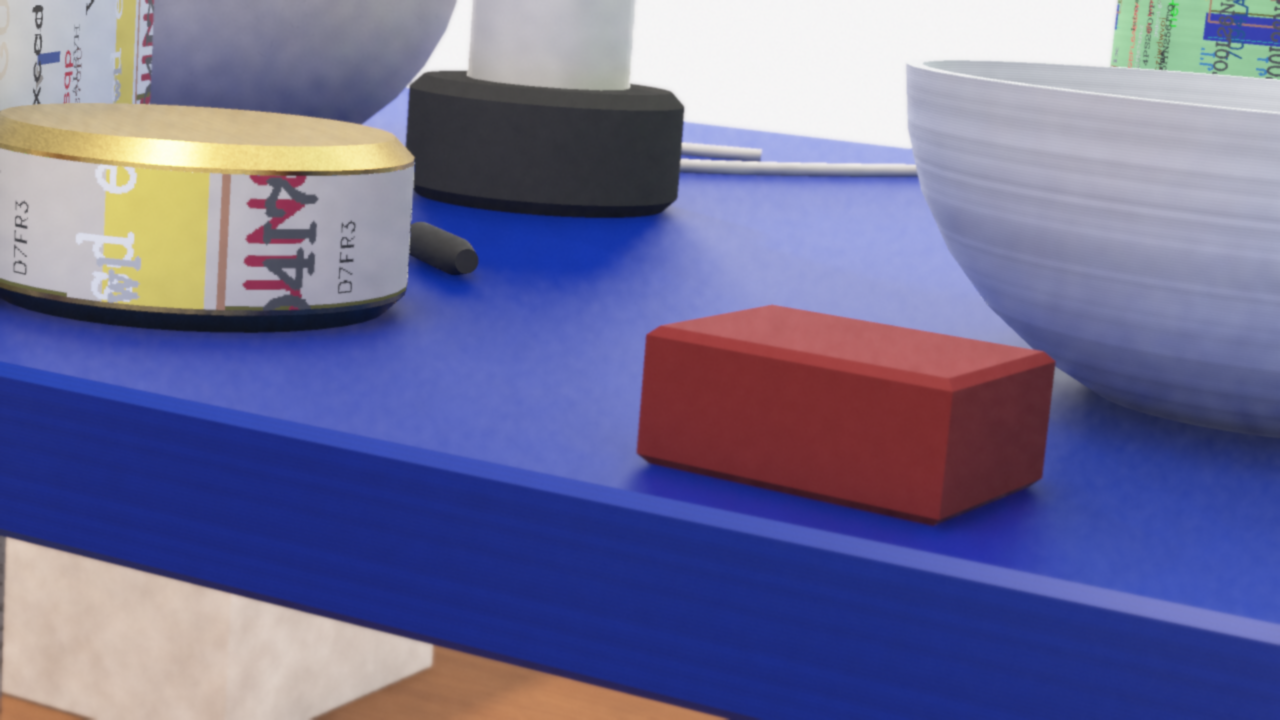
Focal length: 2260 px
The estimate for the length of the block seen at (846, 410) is 6.2 centimeters.
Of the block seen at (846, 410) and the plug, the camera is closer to the block.
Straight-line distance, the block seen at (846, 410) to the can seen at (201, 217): 14.5 centimeters.
